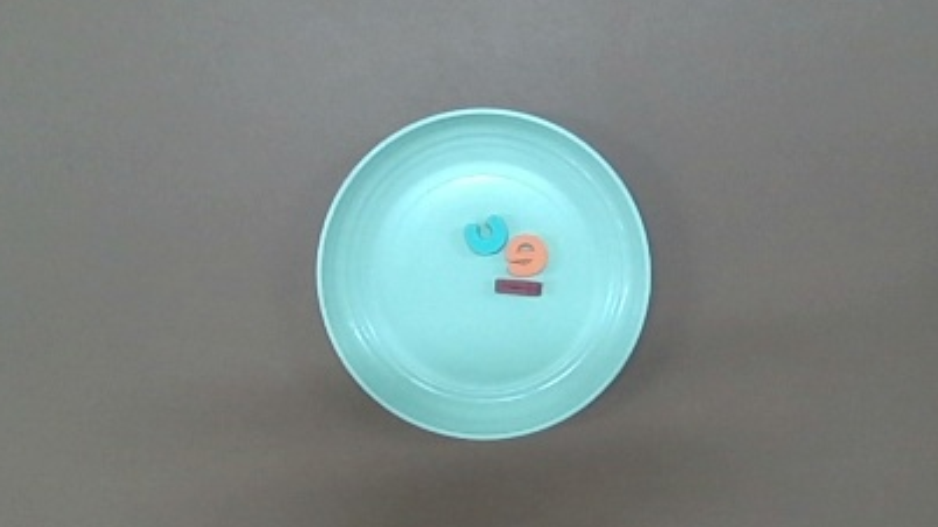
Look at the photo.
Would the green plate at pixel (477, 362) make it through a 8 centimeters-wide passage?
No.
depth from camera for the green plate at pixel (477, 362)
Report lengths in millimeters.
558 millimeters.
